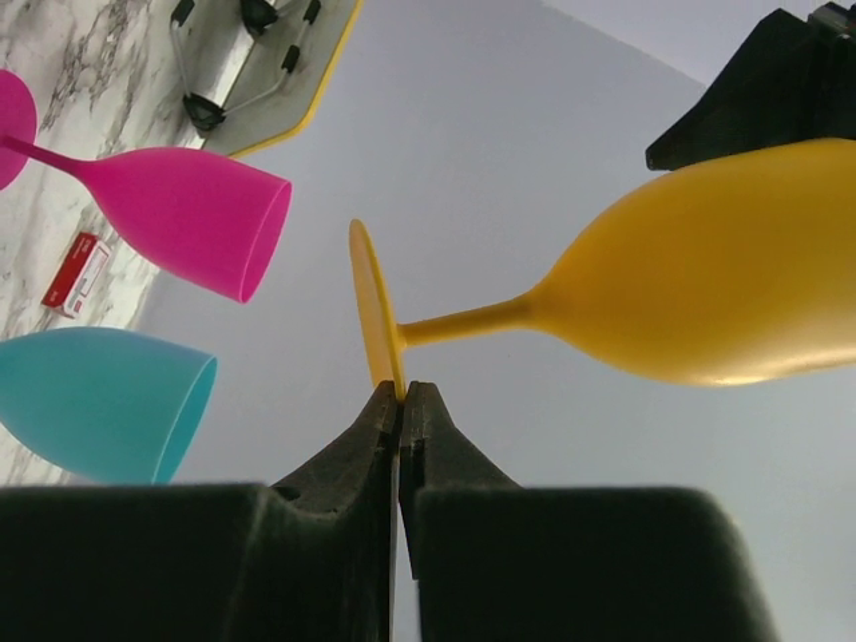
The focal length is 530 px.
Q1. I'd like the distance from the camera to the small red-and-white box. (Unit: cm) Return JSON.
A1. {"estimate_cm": 43.9}

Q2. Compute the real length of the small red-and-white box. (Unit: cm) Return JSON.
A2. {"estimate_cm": 6.9}

